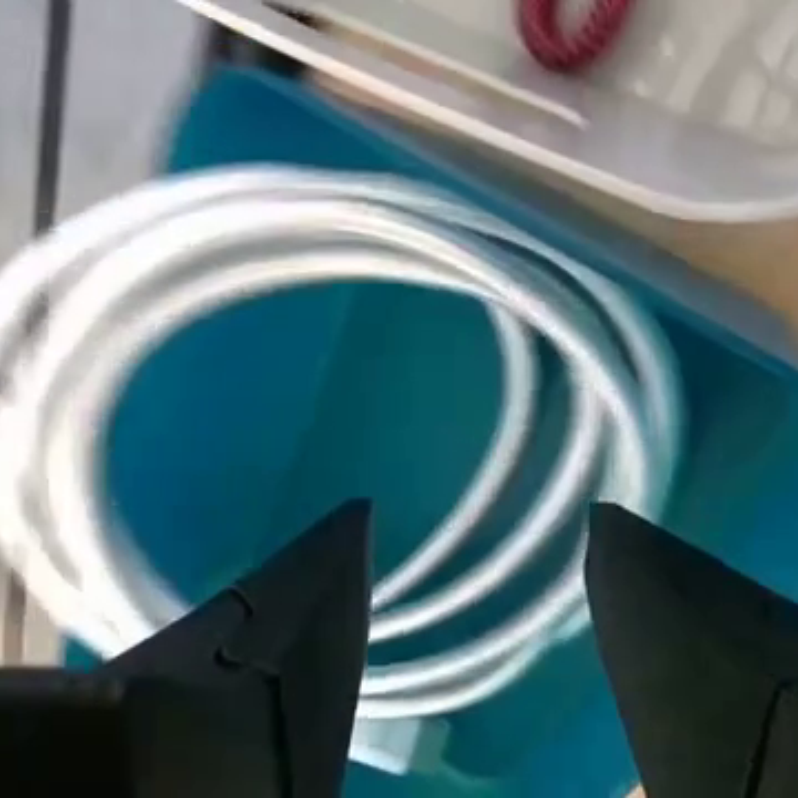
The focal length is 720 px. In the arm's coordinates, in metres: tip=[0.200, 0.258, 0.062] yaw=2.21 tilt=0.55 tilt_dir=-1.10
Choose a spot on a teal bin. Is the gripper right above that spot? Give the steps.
Teal bin: at (759, 475)
Where the gripper would land: (587, 440)
Gap right in the image ≈ 0.032 m
Gap up in the image ≈ -0.007 m
Image right, in the arm's axes = (cos(yaw), sin(yaw)) = (cos(2.21), sin(2.21)) = (-0.597, 0.803)
Image up, in the arm's axes = (-sin(yaw), cos(yaw)) = (-0.803, -0.597)
Move = gap right × image right + gap up × image up = 0.032 × (-0.597, 0.803) + (-0.007) × (-0.803, -0.597) = (-0.013, 0.030) m
Goal = tip + move = (0.200, 0.258) + (-0.013, 0.030) = (0.187, 0.288) m
Length of the move = √((-0.013)² + 0.030²) = 0.033 m
Lined up (within 0.02 m)? 0.033 ≥ 0.02, so no
